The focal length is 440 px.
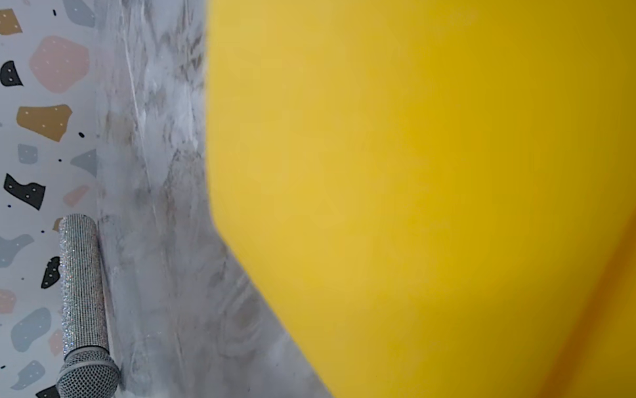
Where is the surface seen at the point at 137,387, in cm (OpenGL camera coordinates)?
(-14.5, -14.5, -35.6)

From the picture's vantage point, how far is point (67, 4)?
56.2 cm

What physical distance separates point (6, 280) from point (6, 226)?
0.064 m

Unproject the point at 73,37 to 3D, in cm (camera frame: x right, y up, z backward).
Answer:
(-27.6, 16.7, -56.9)

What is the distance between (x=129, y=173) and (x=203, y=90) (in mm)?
186

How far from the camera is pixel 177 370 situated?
24.6cm

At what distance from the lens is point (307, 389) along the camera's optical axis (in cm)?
12.3

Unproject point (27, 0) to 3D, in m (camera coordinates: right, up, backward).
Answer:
(-0.309, 0.193, -0.545)

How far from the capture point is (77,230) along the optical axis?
533mm

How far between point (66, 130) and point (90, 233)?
12.6 centimetres

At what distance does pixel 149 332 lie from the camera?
308 millimetres

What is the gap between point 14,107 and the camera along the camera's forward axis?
1.821 feet

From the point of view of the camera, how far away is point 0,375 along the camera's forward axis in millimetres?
590

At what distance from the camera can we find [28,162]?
22.39 inches

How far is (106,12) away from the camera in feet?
1.447

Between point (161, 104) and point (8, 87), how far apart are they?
0.382m
